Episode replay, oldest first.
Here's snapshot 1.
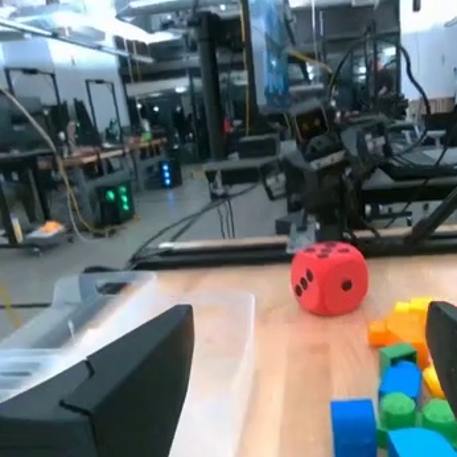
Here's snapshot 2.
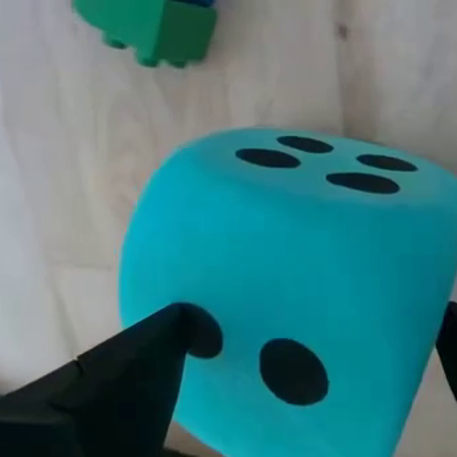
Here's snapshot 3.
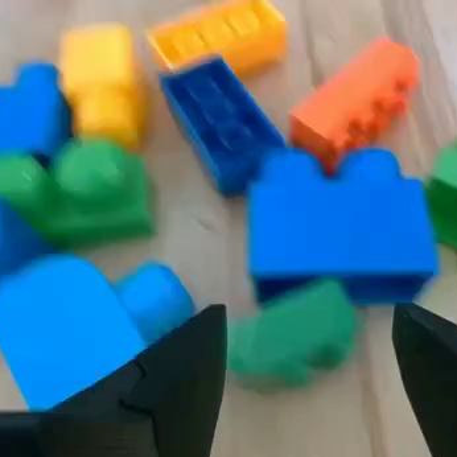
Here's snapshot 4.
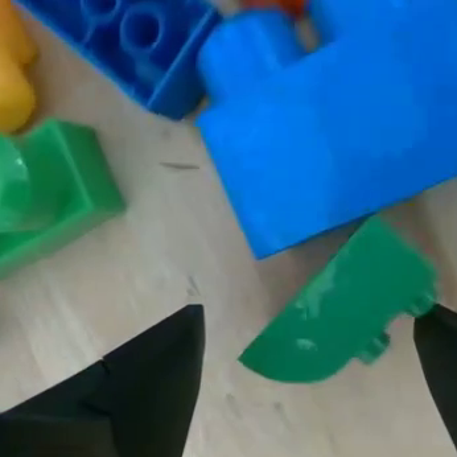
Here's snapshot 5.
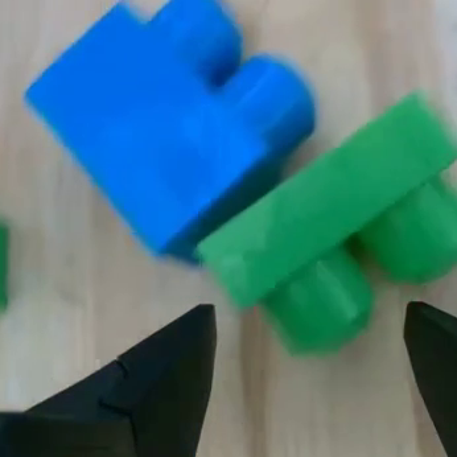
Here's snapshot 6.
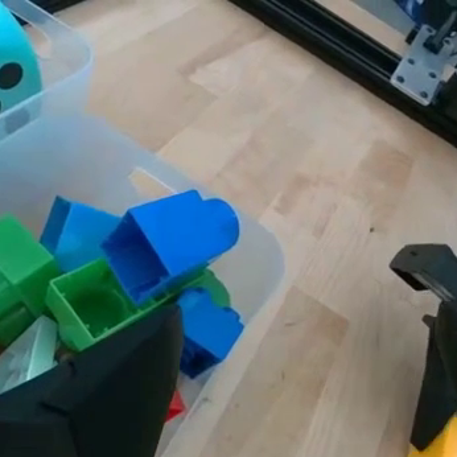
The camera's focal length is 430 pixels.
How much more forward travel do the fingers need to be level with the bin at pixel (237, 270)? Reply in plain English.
17.3 centimetres along the approach axis.
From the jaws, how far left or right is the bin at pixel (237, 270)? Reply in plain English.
Should be 3.2 centimetres left.
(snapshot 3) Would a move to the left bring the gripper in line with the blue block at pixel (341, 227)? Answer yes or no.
No
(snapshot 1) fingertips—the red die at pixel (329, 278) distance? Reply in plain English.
Close to 44.3 centimetres.
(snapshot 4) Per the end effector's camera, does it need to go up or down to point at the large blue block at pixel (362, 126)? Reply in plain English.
Up, in the camera frame.
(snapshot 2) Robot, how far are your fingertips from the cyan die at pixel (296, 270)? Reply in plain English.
The cyan die at pixel (296, 270) is 2.9 centimetres away.
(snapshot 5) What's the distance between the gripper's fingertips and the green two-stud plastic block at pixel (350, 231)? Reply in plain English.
2.5 centimetres away.
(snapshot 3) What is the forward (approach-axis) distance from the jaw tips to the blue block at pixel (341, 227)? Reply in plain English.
5.4 centimetres or so.
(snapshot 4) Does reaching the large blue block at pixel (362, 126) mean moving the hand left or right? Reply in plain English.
Right, judging by the image.
